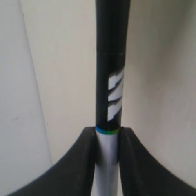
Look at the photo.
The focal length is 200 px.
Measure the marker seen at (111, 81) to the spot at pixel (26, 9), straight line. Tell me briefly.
About 23.0 cm, straight-line.
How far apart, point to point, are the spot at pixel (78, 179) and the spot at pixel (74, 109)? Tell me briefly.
They're about 18.6 cm apart.
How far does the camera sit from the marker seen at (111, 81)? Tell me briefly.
I'd estimate 9.1 cm.
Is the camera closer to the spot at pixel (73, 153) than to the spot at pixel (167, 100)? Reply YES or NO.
YES
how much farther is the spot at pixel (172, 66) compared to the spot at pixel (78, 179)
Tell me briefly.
That's about 5.3 cm.
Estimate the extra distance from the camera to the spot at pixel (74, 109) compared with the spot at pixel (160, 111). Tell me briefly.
Roughly 11.1 cm farther from the camera.
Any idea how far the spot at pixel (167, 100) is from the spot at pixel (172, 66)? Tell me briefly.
It's about 2.4 cm.
